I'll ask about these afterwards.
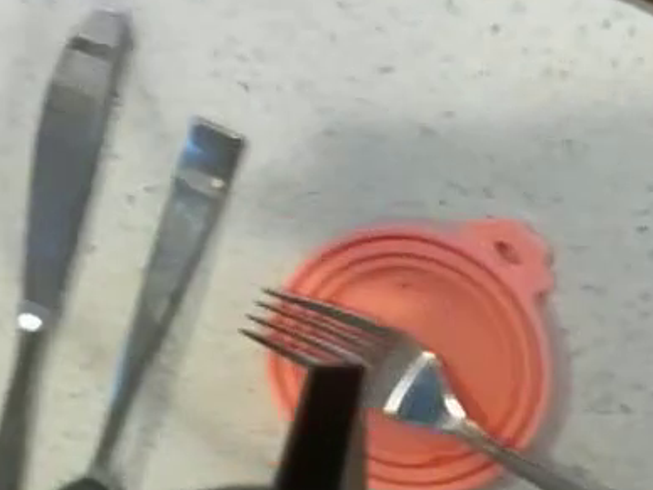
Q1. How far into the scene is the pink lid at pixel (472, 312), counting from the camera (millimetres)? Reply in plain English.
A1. Close to 382 mm.

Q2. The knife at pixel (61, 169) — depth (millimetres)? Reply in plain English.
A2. The knife at pixel (61, 169) sits about 407 mm away.

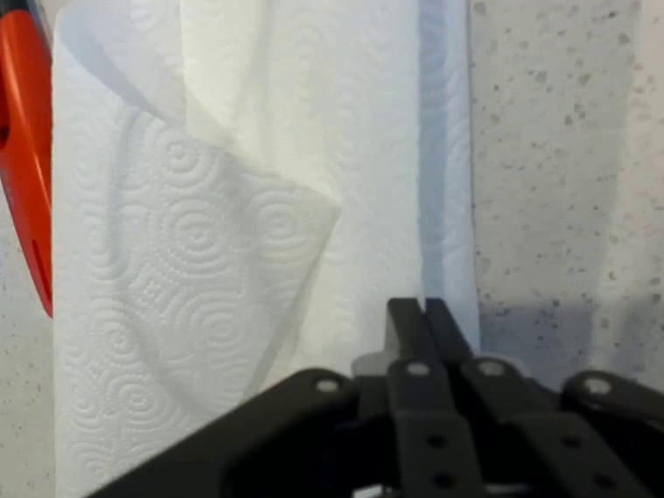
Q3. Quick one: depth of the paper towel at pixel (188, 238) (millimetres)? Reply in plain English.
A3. It's about 207 mm away.

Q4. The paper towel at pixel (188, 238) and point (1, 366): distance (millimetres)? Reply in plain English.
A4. That's roughly 243 mm.

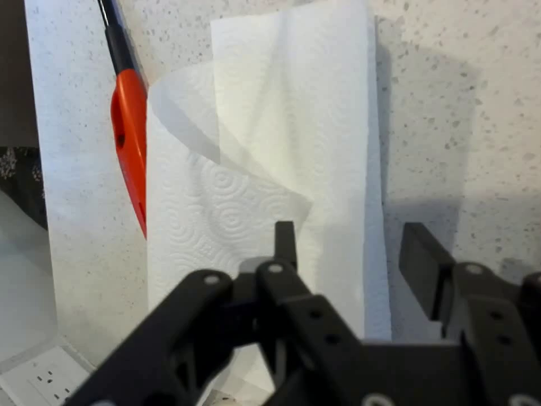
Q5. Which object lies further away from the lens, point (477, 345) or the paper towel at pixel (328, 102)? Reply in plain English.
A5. Probably the paper towel at pixel (328, 102).

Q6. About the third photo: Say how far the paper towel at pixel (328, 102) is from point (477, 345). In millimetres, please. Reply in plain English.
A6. Approximately 154 mm.

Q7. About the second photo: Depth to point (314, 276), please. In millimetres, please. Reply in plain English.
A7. Looks like 208 mm.

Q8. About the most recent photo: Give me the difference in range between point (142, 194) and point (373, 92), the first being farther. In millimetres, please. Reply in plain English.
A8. I'd say 121 mm.

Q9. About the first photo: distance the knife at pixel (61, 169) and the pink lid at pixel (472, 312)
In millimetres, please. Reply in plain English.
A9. Around 139 mm, point to point.

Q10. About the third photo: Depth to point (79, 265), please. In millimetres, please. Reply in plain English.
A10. Its depth is about 488 mm.

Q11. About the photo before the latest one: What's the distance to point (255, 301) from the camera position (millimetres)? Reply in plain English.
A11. Approximately 211 mm.

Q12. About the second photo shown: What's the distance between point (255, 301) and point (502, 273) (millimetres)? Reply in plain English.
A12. Just about 82 mm.

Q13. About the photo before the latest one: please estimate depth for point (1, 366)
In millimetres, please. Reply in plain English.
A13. Around 379 mm.

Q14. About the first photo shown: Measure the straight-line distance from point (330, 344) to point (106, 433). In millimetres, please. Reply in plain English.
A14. Around 86 mm, point to point.

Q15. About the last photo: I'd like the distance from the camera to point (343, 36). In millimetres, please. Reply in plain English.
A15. Depth: 200 mm.

